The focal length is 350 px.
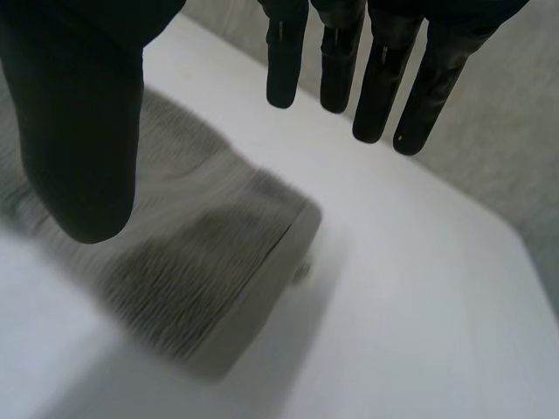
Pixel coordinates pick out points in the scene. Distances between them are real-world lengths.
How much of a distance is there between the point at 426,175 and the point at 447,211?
112mm

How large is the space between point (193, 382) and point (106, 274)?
0.244 ft

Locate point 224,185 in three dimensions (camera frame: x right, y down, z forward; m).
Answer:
(-0.044, -0.018, 0.297)

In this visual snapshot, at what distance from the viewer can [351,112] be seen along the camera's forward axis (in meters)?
0.631

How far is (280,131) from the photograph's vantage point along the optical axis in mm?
443

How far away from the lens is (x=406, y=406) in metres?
0.211

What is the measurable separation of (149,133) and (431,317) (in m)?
0.289

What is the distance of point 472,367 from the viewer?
10.53 inches

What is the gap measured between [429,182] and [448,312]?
303mm

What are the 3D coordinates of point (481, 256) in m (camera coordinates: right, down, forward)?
(0.259, 0.063, 0.431)

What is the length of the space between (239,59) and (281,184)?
1.224ft

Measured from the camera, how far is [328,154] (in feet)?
1.469

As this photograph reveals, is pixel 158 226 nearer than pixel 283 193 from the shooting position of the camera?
Yes

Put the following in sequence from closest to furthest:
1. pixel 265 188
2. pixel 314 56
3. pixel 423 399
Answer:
1. pixel 423 399
2. pixel 265 188
3. pixel 314 56

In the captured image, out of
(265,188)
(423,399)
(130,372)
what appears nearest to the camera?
(130,372)

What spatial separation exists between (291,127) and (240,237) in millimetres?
256

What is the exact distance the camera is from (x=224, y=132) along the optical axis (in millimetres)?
375

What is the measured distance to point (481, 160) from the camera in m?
0.583

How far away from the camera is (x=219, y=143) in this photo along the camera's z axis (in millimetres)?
349

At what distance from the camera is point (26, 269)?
170 mm

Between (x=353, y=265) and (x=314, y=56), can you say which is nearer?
(x=353, y=265)

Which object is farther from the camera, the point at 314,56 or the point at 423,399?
the point at 314,56

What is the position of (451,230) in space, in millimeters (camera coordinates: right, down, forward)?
(227, 30, 446)
